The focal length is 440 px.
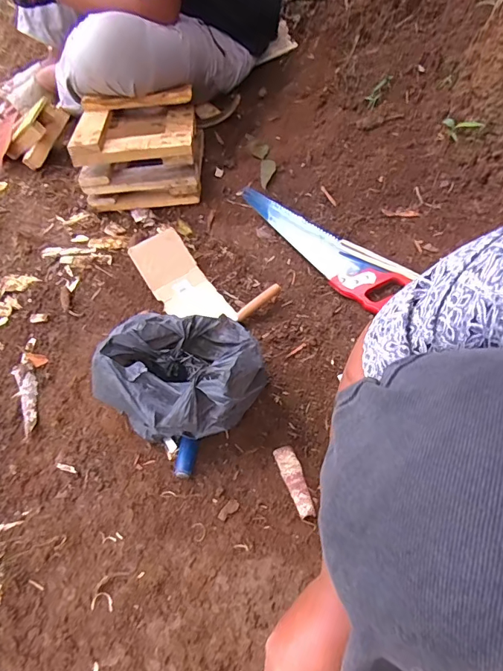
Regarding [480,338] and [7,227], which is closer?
[480,338]

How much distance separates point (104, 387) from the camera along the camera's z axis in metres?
0.612

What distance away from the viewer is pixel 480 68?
2.597 ft

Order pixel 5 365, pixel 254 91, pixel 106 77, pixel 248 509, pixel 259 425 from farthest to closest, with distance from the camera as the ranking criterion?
pixel 254 91 > pixel 106 77 > pixel 5 365 > pixel 259 425 > pixel 248 509

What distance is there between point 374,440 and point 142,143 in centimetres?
89.8

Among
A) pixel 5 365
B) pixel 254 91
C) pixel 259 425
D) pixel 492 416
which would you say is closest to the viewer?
pixel 492 416

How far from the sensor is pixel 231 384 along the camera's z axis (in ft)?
1.693

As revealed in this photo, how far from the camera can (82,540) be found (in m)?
0.631

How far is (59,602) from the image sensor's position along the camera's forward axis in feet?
1.963

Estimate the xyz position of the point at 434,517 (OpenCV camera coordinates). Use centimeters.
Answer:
(5.8, 5.8, 13.9)

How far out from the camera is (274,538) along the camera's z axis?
57.4 cm

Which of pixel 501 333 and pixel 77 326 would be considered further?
pixel 77 326

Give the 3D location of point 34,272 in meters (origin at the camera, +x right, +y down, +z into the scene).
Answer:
(-0.457, -0.132, 0.920)

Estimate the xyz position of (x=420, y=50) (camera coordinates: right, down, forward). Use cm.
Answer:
(34.7, -58.4, 89.6)

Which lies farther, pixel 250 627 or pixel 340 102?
pixel 340 102

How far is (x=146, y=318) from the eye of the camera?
75.2 cm

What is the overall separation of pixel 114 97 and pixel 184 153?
252mm

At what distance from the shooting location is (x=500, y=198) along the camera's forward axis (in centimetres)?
76.9

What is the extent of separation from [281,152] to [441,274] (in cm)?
84.7

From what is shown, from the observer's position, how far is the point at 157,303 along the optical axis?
0.833m

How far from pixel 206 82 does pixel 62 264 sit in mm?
607

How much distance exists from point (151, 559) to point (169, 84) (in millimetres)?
963

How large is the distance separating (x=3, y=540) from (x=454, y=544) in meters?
0.723
